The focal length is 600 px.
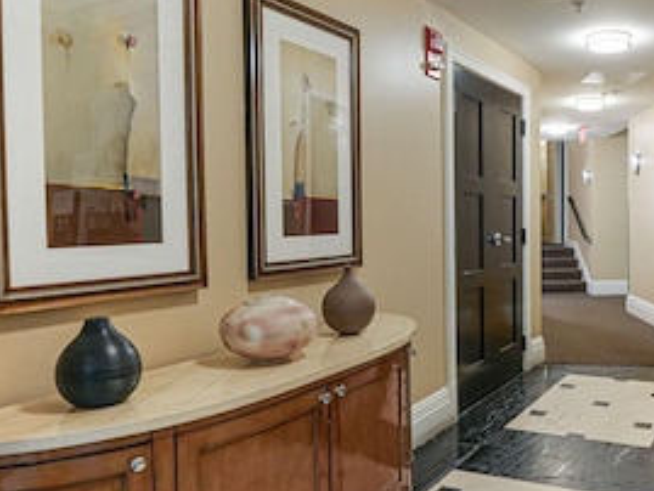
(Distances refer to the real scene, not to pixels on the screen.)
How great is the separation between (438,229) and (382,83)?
0.99 meters

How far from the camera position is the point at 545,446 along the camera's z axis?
318 cm

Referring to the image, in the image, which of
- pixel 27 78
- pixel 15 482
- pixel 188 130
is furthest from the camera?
pixel 188 130

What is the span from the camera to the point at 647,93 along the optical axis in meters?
5.55

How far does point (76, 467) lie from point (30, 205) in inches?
28.6

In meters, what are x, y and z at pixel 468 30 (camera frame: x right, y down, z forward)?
(0.98, -1.47, 3.96)

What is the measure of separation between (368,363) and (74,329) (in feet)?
2.98

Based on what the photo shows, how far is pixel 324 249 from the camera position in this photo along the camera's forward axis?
286cm

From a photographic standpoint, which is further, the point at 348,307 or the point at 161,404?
the point at 348,307

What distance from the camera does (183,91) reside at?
2.27 m

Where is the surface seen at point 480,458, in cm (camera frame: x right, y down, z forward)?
(85, 116, 314)

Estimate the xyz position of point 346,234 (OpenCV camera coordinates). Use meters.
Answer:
(0.13, -0.05, 2.97)

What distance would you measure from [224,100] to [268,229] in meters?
0.52

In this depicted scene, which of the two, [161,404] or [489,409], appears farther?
[489,409]

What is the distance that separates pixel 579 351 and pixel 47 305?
4616 millimetres

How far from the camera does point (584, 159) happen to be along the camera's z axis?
9.27 meters

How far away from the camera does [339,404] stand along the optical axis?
213 centimetres

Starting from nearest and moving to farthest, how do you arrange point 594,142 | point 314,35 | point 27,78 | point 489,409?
point 27,78 < point 314,35 < point 489,409 < point 594,142

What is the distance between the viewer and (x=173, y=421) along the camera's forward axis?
1.69 metres

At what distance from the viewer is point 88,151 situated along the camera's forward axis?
2037 mm

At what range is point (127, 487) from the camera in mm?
1663

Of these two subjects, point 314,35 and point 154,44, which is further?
point 314,35

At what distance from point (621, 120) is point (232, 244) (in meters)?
6.61
